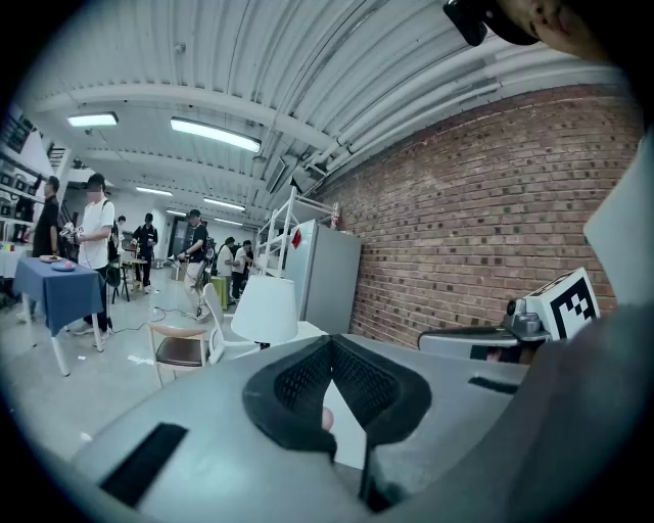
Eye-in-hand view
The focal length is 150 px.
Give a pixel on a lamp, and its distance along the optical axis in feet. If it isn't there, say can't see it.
x=265, y=310, 1.4 feet
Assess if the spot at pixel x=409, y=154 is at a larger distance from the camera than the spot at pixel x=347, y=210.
Nope
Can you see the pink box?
Nope
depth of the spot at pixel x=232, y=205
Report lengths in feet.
Approx. 13.4 feet
